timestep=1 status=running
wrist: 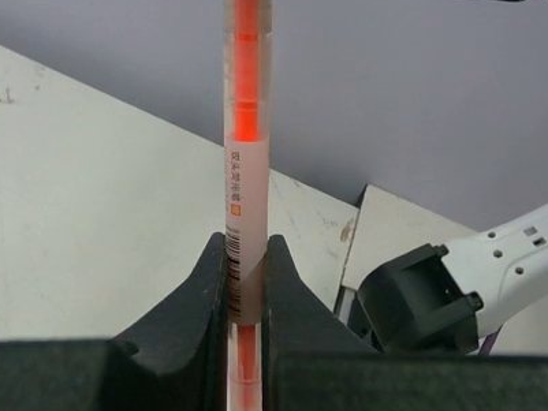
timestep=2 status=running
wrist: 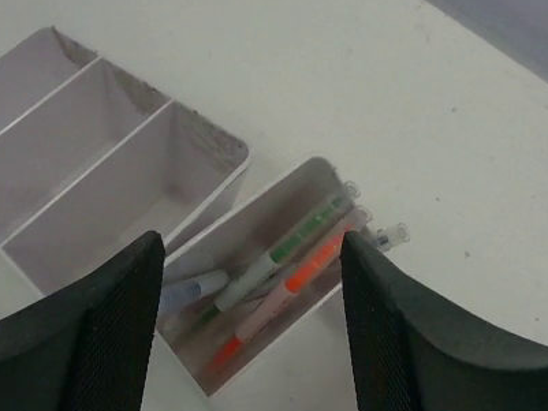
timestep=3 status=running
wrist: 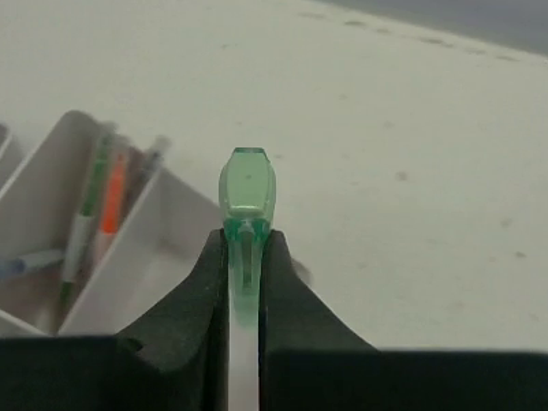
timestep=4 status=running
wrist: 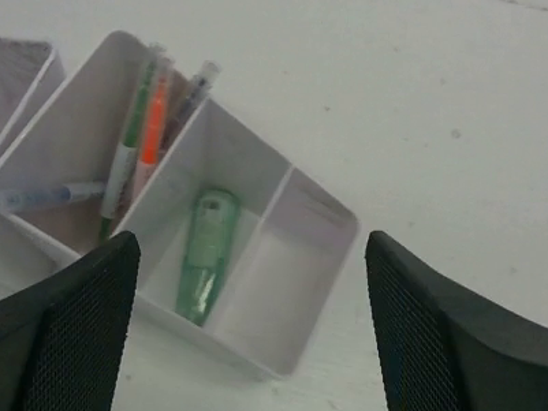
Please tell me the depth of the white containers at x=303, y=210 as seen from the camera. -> 29.3 cm or so.
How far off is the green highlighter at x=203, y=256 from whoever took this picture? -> About 32.2 cm from the camera.
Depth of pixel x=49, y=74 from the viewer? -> About 22.2 cm from the camera.
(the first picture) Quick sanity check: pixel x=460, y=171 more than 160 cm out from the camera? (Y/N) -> N.
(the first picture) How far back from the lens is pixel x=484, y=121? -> I'd estimate 61.5 cm.
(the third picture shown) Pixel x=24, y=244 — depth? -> About 25.1 cm from the camera.
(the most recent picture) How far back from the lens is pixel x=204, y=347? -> That's 29.8 cm.
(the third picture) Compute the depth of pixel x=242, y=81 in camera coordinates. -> Pixel x=242, y=81 sits about 42.7 cm away.
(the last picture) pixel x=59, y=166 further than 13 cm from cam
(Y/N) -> Y.
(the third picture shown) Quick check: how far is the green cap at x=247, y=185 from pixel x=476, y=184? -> Around 33.8 cm, point to point.
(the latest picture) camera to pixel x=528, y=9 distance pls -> It's roughly 44.5 cm from the lens.
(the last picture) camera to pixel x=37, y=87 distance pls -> Estimated at 21.7 cm.
